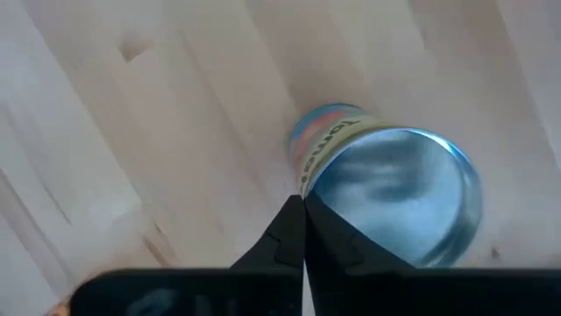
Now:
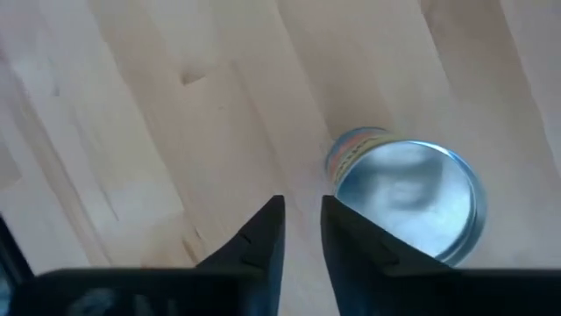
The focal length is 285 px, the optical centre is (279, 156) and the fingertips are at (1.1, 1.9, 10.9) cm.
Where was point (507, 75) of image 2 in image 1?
[488, 37]
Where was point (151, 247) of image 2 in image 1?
[110, 250]
